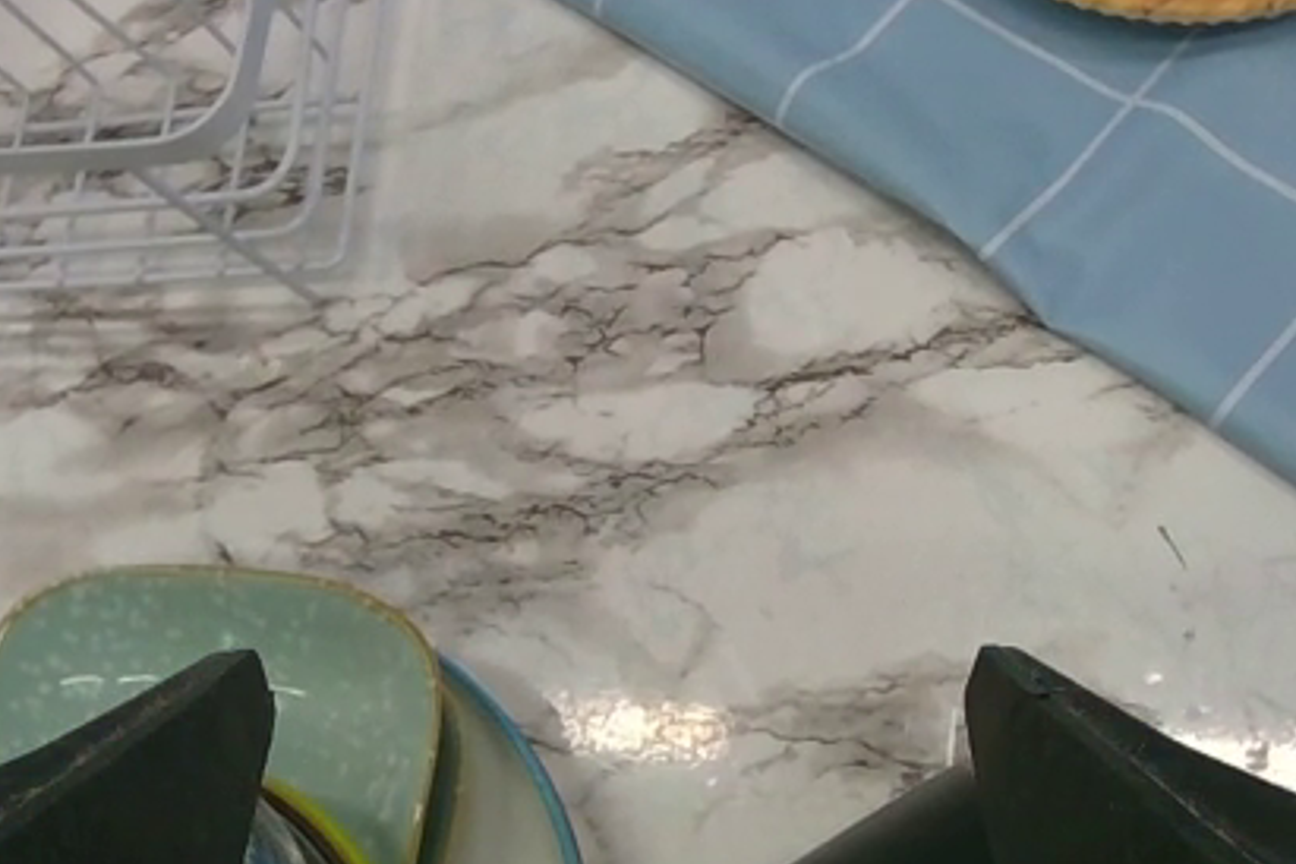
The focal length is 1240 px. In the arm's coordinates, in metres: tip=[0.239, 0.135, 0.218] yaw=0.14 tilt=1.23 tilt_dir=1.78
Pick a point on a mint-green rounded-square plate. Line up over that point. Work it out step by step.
Mint-green rounded-square plate: at (354, 679)
Where the gripper would land: (796, 844)
Gap right in the image ≈ -0.105 m
Gap up in the image ≈ 0.038 m
Image right, in the arm's axes = (cos(yaw), sin(yaw)) = (cos(0.14), sin(0.14)) = (0.990, 0.140)
Image up, in the arm's axes = (-sin(yaw), cos(yaw)) = (-0.140, 0.990)
Move = gap right · image right + gap up · image up = -0.105 · (0.990, 0.140) + 0.038 · (-0.140, 0.990) = (-0.109, 0.023) m
New position = tip + move = (0.239, 0.135) + (-0.109, 0.023) = (0.130, 0.158) m
Length of the move = √((-0.109)² + 0.023²) = 0.111 m
Lined up to begin with (within 0.02 m)? 0.111 ≥ 0.02, so no
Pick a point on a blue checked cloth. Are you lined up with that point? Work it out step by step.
Blue checked cloth: at (1146, 175)
Where the gripper would land: (796, 844)
Gap right in the image ≈ 0.116 m
Gap up in the image ≈ 0.191 m
Image right, in the arm's axes = (cos(yaw), sin(yaw)) = (cos(0.14), sin(0.14)) = (0.990, 0.140)
Image up, in the arm's axes = (-sin(yaw), cos(yaw)) = (-0.140, 0.990)
Move = gap right · image right + gap up · image up = 0.116 · (0.990, 0.140) + 0.191 · (-0.140, 0.990) = (0.088, 0.205) m
New position = tip + move = (0.239, 0.135) + (0.088, 0.205) = (0.327, 0.340) m
Length of the move = √(0.088² + 0.205²) = 0.223 m
Lined up (within 0.02 m)? 0.223 ≥ 0.02, so no
